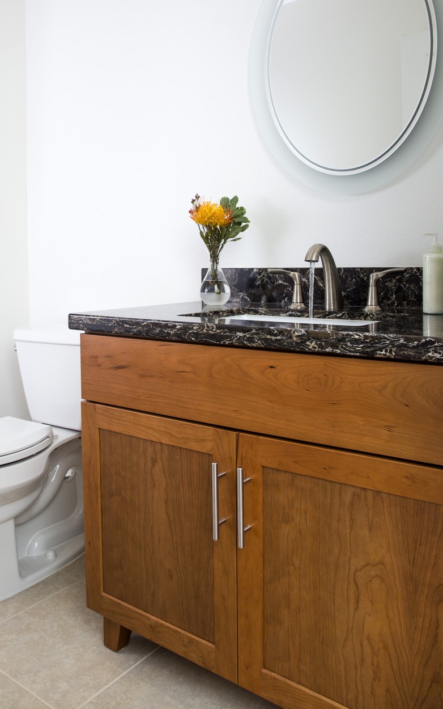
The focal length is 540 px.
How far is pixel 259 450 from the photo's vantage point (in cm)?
100

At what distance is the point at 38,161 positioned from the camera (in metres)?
2.20

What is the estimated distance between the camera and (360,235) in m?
1.41

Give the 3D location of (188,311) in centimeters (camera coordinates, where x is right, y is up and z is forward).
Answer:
(-8, 11, 133)

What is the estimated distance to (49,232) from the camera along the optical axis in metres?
2.20

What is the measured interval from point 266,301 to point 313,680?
3.12 ft

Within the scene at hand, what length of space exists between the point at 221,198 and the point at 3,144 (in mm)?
1082

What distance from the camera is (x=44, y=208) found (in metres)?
2.20

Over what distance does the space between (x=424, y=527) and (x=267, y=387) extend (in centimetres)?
34

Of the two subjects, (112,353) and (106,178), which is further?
(106,178)

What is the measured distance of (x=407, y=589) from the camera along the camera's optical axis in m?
0.86

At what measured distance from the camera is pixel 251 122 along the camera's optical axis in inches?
62.5

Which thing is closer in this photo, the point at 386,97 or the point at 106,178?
the point at 386,97

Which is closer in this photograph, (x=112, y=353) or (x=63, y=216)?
(x=112, y=353)

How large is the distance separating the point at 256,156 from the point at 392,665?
131 cm

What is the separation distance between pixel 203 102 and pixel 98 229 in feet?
2.01

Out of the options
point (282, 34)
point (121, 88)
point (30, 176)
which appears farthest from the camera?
point (30, 176)

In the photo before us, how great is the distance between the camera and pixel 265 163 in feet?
5.15

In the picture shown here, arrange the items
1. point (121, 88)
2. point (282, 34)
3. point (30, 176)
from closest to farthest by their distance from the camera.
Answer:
1. point (282, 34)
2. point (121, 88)
3. point (30, 176)

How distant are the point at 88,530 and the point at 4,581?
49 cm

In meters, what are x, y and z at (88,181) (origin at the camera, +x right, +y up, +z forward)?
(-0.50, 0.65, 2.03)

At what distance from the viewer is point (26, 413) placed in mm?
2307

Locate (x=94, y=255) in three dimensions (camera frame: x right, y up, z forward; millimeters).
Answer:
(-480, 375, 2051)
